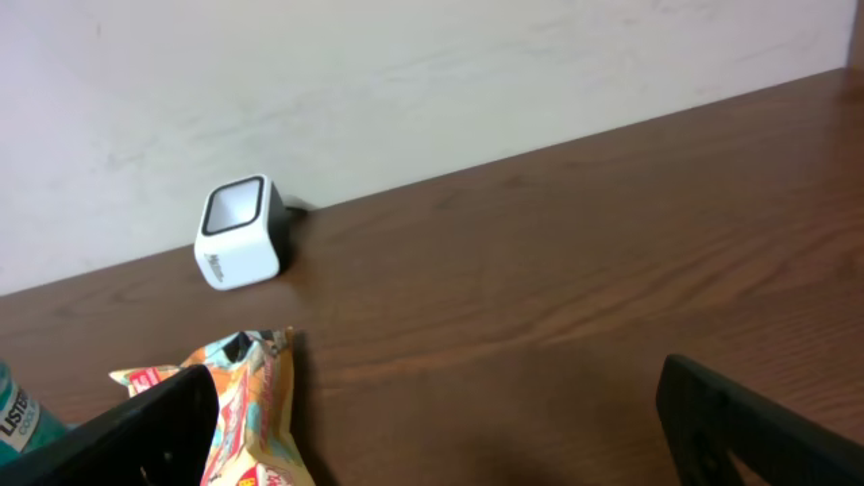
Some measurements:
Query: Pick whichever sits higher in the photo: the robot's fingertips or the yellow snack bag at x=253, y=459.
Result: the robot's fingertips
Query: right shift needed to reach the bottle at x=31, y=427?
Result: no
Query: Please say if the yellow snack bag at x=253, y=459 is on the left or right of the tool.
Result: left
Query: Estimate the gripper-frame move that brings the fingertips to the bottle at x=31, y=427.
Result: left by 0.253m, down by 0.152m, forward by 0.129m
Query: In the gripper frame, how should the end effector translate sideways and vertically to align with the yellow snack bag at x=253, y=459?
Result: left by 0.089m, down by 0.121m
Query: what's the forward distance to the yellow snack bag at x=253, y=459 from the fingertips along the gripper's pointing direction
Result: around 0.082m
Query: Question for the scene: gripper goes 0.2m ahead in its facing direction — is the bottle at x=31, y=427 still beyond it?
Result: no
